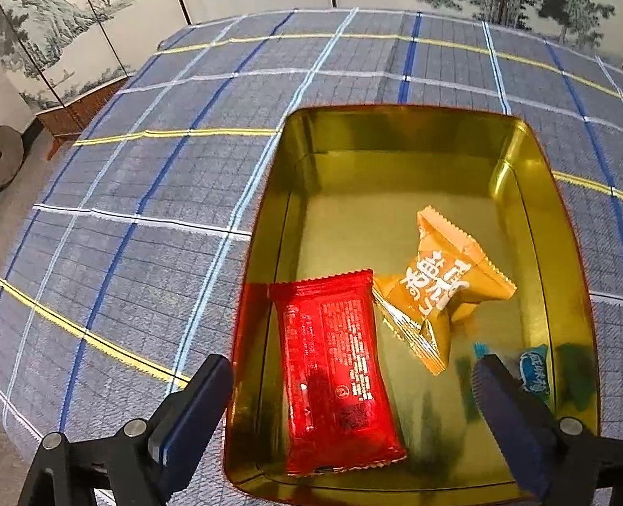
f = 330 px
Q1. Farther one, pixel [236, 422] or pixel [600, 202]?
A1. pixel [600, 202]

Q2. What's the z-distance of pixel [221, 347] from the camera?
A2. around 19.9 cm

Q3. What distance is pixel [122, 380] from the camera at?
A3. around 19.9 cm

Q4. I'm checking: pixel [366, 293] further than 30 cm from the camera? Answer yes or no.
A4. no

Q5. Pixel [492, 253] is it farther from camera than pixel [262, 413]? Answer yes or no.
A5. yes

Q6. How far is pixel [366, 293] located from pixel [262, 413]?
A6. around 9.1 cm

